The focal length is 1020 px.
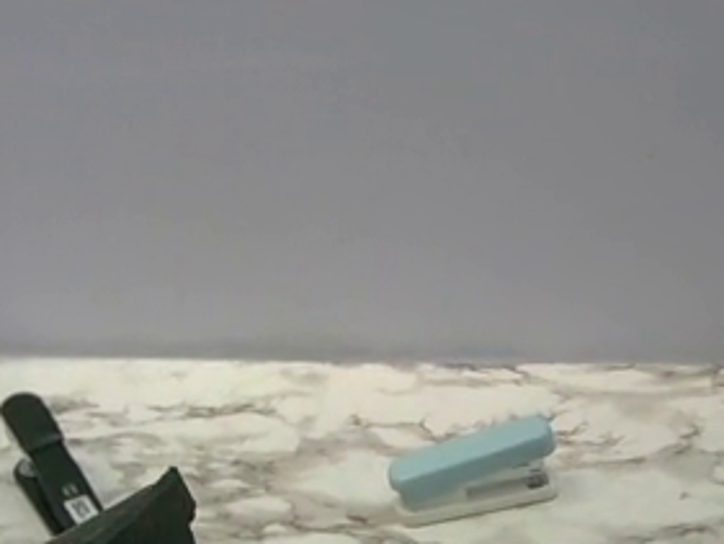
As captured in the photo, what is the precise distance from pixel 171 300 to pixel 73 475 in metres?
0.233

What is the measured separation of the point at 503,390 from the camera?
0.758 m

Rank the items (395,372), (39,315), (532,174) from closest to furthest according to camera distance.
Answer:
(532,174), (395,372), (39,315)

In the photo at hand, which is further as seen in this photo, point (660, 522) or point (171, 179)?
point (171, 179)

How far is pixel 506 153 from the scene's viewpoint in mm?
736

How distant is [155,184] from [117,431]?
190 mm

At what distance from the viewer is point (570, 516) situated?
61.1cm

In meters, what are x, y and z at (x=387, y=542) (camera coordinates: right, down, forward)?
(0.016, 0.166, 0.615)

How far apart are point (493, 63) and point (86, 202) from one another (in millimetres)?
341

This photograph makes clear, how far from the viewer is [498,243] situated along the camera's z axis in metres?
0.766

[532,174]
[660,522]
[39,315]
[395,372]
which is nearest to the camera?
[660,522]

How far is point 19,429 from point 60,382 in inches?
6.79

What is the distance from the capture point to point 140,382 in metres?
0.842

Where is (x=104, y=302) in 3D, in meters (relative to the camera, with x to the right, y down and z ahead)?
(-0.209, 0.028, 0.876)

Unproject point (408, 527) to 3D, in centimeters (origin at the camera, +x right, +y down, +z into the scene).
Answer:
(2.9, 16.0, 62.6)

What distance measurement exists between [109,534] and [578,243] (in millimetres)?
657

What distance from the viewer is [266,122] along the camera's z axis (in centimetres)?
77.1

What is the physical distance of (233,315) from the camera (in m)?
0.851

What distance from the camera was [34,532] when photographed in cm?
67.6

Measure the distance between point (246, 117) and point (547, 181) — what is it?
225mm

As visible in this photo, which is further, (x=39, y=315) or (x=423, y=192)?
(x=39, y=315)

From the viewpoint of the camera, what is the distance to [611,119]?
707 mm

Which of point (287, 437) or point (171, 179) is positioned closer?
point (287, 437)
